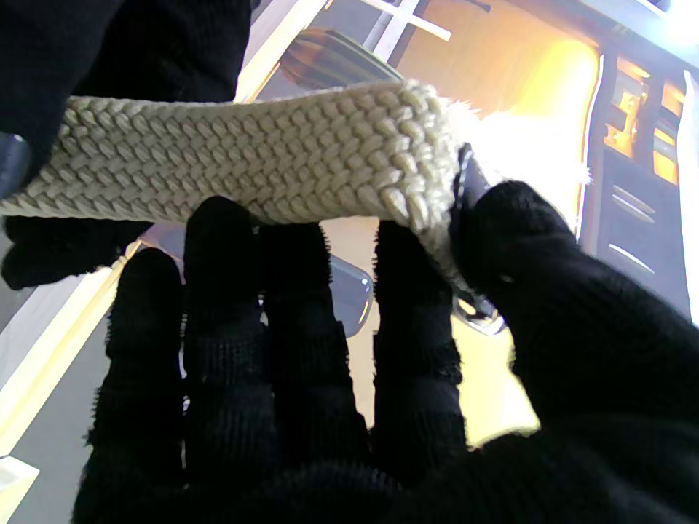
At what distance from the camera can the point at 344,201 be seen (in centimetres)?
9.2

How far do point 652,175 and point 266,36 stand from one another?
2.181ft

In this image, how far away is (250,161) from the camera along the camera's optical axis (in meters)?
0.099

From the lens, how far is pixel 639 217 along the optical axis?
0.660 m

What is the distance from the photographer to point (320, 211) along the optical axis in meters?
0.095

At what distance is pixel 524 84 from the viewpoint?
0.703 meters

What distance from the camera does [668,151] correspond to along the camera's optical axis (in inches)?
29.78

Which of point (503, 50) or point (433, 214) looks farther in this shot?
point (503, 50)

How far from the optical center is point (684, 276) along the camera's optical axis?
0.638 meters

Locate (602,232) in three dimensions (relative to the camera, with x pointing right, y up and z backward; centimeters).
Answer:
(36.5, 4.3, -61.9)

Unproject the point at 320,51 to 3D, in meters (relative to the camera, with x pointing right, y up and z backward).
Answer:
(-0.044, 0.310, -0.582)

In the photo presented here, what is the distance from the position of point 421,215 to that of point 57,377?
1.272 ft

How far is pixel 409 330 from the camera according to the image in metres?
0.104

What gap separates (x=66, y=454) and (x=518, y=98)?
0.769 meters

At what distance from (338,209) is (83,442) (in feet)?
1.194

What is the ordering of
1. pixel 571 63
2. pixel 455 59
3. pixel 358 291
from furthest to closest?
pixel 571 63
pixel 455 59
pixel 358 291

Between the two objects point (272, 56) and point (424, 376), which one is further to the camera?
point (272, 56)

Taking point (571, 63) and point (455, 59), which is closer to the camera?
point (455, 59)

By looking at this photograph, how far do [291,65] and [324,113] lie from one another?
20.77 inches

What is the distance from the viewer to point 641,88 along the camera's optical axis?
81.0 centimetres

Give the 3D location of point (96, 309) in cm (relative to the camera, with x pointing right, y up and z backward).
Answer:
(-24.6, -4.7, -36.2)

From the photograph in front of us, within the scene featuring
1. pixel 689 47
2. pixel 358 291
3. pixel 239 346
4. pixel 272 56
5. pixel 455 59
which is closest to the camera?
pixel 239 346

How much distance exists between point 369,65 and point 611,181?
0.423 m
